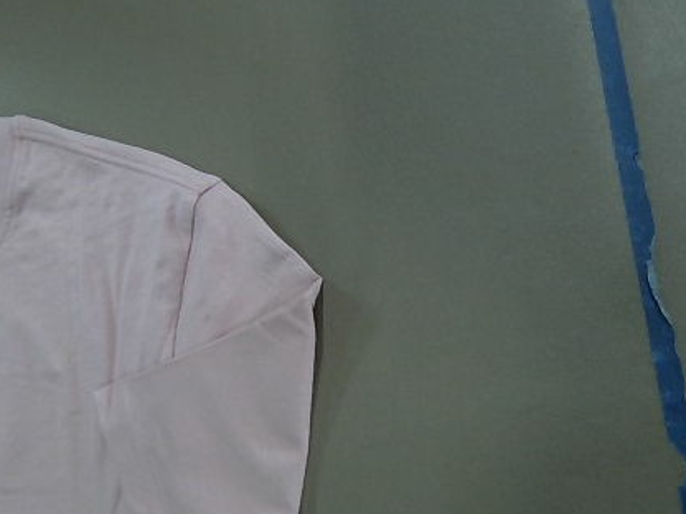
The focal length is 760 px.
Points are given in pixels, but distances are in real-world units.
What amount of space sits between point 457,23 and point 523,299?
0.427 feet

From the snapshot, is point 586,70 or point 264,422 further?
point 264,422

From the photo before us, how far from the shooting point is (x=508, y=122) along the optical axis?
32.8cm

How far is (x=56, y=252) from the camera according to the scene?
1.354 feet

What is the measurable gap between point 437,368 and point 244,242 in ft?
0.37

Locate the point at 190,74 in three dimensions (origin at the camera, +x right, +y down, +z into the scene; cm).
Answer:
(-7.7, -9.3, 40.0)

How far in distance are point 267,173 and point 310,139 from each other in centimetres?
2.7

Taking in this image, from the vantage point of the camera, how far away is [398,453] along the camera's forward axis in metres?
0.32

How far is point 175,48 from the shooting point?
0.41 metres

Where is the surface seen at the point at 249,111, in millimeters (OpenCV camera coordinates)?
(-45, -72, 382)

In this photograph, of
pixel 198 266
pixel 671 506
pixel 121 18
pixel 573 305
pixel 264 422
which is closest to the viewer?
pixel 671 506

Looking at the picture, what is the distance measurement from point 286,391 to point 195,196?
0.353 ft

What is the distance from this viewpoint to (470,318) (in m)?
0.32

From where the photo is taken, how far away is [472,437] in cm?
31.1

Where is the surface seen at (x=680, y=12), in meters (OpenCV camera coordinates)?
(0.139, -0.102, 0.306)

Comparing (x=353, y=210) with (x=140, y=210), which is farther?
(x=140, y=210)

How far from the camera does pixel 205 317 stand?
0.37m

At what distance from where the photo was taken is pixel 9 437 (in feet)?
1.32

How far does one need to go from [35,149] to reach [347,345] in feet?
0.70

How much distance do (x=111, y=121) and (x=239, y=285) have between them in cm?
12.3

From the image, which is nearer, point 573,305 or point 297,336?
point 573,305

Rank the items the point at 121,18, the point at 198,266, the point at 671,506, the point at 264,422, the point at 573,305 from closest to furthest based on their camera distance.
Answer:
1. the point at 671,506
2. the point at 573,305
3. the point at 264,422
4. the point at 198,266
5. the point at 121,18

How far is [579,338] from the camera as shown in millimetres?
301
